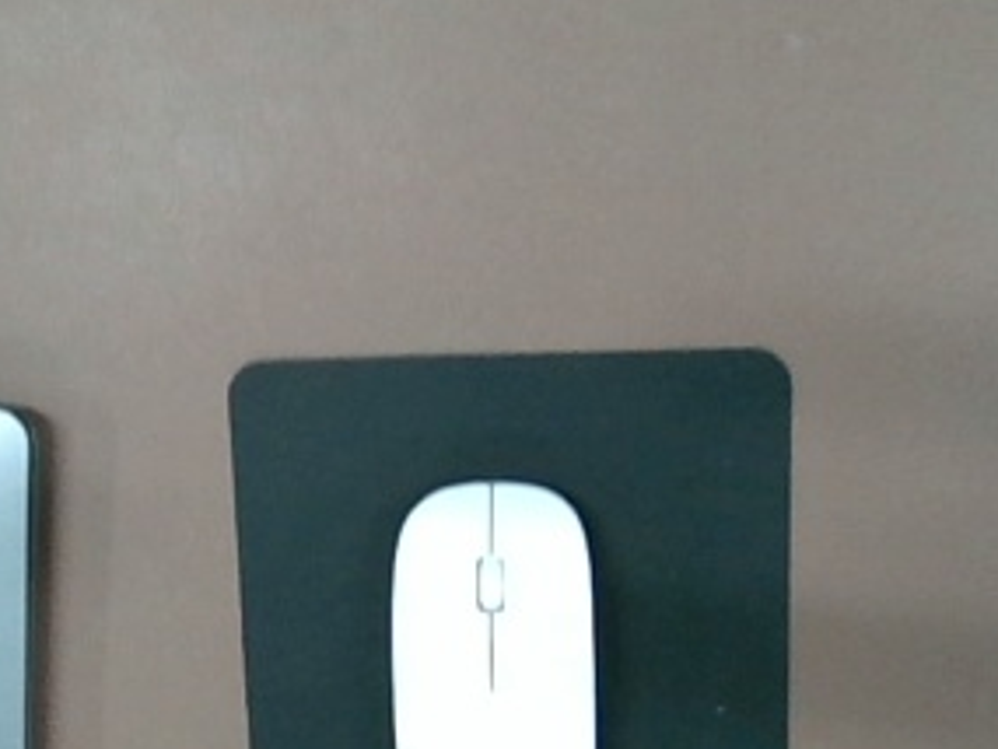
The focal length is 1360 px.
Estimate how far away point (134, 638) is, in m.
0.420
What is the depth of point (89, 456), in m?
0.412
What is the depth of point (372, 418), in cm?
40.1
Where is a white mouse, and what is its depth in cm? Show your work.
Position in the image: (488, 568)
Opposite edges: (393, 666), (593, 666)
Size in pixels = 593 - 393 = 200 px
Real size ≈ 5.7 cm
Depth = focal length × real size / size in pixels = 1360 × 5.7 / 200 = 38.8 cm
